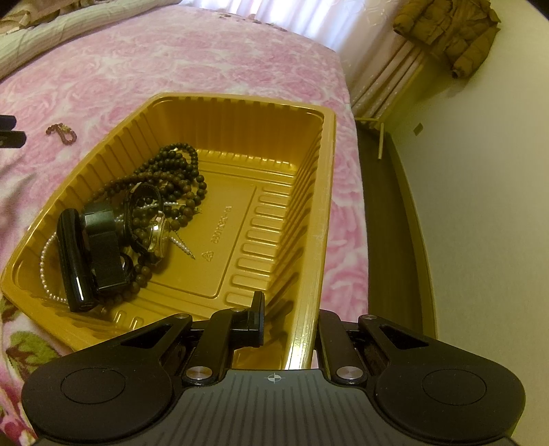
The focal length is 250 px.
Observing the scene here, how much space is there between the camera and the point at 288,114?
0.24m

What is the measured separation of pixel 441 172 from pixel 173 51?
56.71 inches

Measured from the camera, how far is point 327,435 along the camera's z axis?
0.04 metres

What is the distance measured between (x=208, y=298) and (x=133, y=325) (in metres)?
0.06

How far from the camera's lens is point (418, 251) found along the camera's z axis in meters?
1.27

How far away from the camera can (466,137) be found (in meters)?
1.07

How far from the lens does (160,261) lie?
0.624 ft

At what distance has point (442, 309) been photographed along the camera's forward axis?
0.98m

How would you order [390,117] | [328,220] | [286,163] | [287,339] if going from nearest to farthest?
[287,339], [328,220], [286,163], [390,117]

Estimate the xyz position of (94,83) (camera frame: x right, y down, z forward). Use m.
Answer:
(-0.322, -0.272, 0.307)

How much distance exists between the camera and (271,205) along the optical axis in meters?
0.24

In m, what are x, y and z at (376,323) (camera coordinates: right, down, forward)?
(0.034, 0.030, 0.080)

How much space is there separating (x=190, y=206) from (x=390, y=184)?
1622 mm

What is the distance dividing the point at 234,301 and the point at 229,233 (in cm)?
6.1

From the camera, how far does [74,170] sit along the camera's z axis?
0.540 ft

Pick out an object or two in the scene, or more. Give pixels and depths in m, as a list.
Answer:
- beads (172, 178): 0.220 m

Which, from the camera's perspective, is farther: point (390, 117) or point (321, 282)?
point (390, 117)

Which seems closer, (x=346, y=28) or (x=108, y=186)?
(x=108, y=186)
